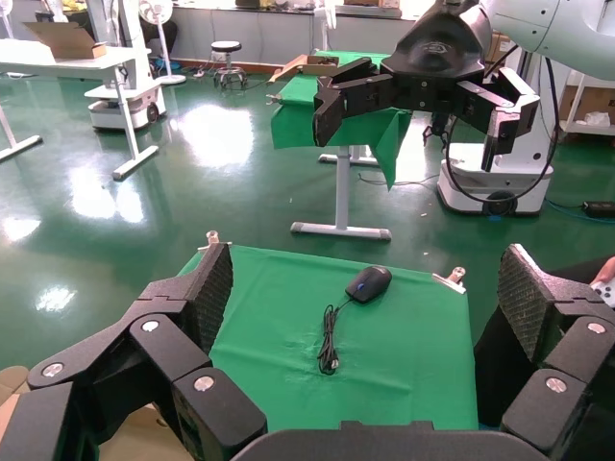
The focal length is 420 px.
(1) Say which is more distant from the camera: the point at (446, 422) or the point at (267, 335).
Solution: point at (267, 335)
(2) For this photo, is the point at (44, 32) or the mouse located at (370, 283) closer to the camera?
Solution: mouse located at (370, 283)
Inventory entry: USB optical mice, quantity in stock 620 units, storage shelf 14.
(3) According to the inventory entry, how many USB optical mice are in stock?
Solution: 620 units
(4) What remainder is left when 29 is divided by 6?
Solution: Dividing 29 by 6 leaves a remainder of 5.
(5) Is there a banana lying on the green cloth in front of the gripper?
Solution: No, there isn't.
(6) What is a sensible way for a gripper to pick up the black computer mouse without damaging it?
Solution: Grip its body gently, not the cable.
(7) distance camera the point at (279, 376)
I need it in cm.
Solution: 65.3
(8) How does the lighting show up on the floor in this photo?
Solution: Bright lights make shiny white reflections on the glossy green floor.
